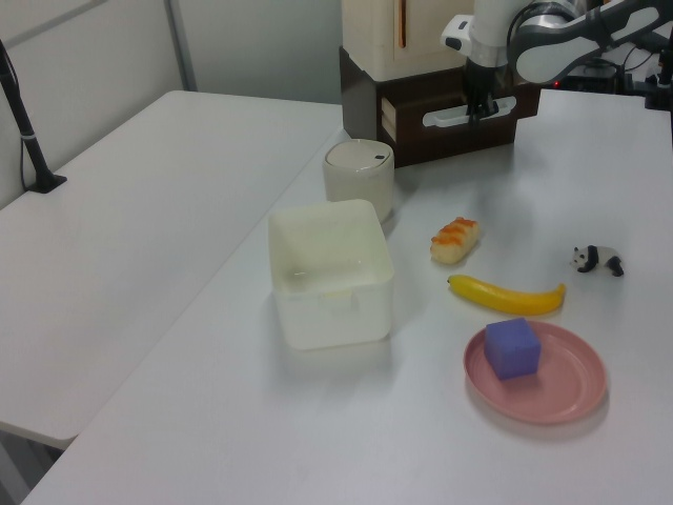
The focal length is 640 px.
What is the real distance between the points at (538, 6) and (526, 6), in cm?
3.1
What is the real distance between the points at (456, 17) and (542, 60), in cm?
24.8
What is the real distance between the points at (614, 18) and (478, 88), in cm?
33.3
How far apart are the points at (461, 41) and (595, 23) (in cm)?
26.3
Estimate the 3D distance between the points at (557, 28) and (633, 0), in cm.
10.9
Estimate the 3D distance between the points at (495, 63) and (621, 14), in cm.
25.6
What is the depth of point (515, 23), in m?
1.053
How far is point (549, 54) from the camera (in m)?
0.964
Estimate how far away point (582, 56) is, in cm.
95.8
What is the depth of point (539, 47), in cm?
96.5
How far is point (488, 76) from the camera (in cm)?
115.5
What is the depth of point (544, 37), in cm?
95.8
